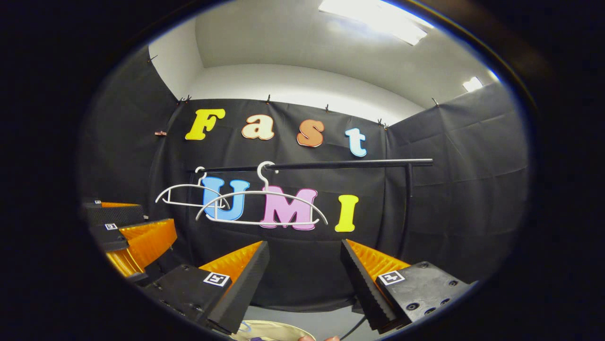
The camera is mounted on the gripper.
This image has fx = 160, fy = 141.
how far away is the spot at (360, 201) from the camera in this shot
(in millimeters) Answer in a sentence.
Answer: From the lens, the spot at (360, 201) is about 1014 mm away.
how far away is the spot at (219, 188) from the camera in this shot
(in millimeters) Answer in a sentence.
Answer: From the lens, the spot at (219, 188) is about 813 mm away.
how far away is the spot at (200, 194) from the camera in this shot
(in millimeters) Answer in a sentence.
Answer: From the lens, the spot at (200, 194) is about 771 mm away.
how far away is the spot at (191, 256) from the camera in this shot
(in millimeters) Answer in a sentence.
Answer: From the lens, the spot at (191, 256) is about 636 mm away.
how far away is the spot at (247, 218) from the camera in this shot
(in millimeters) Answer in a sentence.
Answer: From the lens, the spot at (247, 218) is about 819 mm away.
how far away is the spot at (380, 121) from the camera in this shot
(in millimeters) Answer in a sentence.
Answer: From the lens, the spot at (380, 121) is about 1299 mm away.
